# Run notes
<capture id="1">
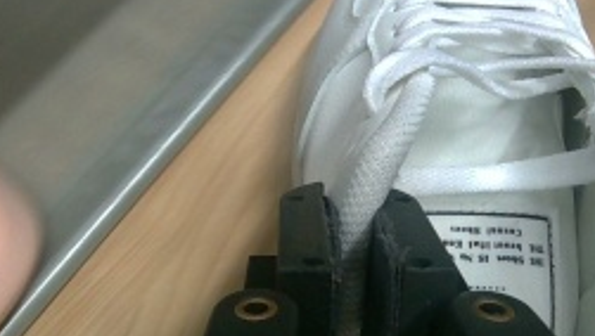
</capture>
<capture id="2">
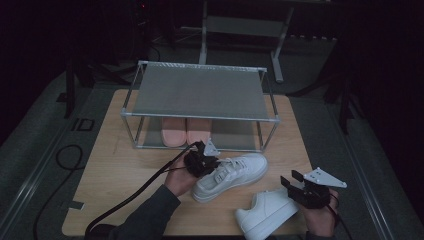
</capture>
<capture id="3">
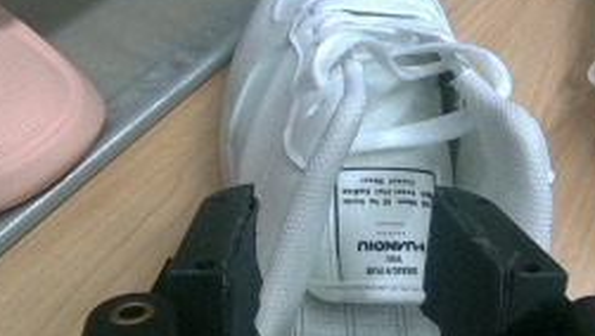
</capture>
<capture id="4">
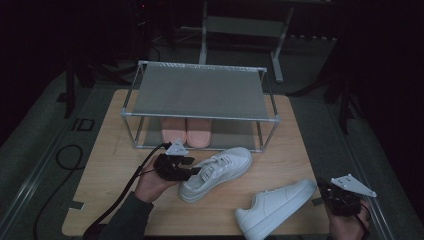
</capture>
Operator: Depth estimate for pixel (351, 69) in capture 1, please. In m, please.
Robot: 0.158 metres
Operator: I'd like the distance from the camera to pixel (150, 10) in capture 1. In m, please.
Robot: 0.262 metres
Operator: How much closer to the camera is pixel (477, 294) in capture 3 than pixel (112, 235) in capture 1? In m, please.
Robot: 0.121 metres
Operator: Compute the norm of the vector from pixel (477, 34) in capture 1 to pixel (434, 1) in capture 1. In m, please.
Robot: 0.021 metres
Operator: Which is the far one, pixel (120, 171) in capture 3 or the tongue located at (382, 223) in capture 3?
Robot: pixel (120, 171) in capture 3
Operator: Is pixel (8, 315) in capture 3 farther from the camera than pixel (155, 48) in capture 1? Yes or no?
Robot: no
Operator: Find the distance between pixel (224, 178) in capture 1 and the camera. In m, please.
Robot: 0.214 metres
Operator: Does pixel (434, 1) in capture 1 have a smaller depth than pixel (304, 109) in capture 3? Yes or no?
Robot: no
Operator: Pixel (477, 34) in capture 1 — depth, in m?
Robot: 0.162 metres
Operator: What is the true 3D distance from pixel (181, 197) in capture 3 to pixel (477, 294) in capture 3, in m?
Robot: 0.167 metres
